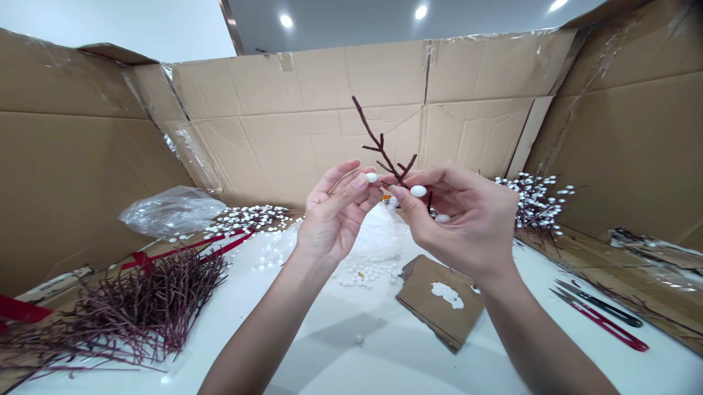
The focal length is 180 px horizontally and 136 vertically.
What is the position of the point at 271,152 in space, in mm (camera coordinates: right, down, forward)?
(-293, -194, 598)

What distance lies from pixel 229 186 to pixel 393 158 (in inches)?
24.66

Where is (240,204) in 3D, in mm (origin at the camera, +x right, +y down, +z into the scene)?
(-484, 49, 735)

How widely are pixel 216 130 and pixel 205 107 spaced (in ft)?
0.264

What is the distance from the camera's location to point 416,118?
52.7 centimetres

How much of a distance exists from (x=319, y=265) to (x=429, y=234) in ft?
0.352

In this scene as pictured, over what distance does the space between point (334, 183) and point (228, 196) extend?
72.2 cm

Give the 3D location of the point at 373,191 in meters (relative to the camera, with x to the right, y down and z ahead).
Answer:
(0.014, -0.004, 0.158)

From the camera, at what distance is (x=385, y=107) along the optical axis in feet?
1.704

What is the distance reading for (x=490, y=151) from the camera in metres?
0.588

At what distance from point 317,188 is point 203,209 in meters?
0.589

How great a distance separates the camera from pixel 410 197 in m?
0.130

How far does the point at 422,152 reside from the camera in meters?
0.589

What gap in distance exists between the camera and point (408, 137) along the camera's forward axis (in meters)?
0.559

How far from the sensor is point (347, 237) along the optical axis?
16.8 cm

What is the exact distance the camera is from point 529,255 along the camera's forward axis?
15.70 inches

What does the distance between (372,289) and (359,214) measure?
267mm

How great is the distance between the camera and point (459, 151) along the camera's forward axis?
58.9 cm
